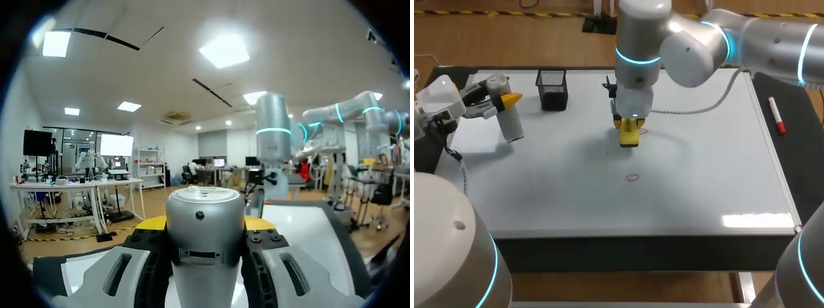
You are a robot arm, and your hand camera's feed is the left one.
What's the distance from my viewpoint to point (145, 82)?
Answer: 2.28 meters.
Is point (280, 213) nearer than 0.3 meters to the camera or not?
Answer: No.
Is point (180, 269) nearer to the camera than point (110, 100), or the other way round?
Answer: Point (180, 269).
